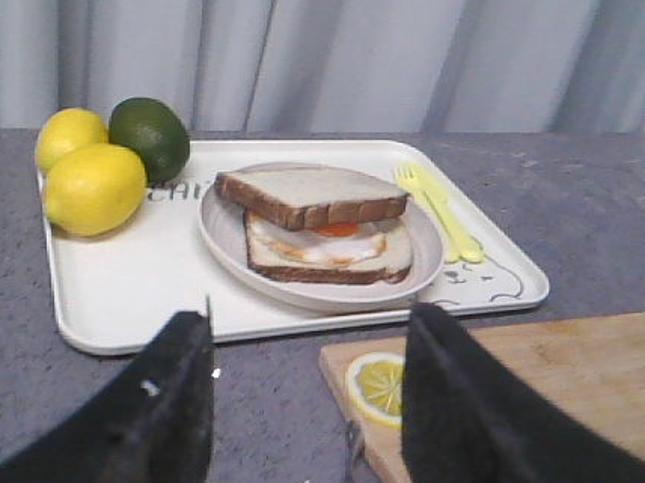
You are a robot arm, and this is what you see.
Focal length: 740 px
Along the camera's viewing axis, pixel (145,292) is 20.3 inches out.
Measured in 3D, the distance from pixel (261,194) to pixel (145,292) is 4.3 inches.
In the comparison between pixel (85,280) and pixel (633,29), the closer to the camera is pixel (85,280).
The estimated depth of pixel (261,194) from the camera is 21.6 inches.
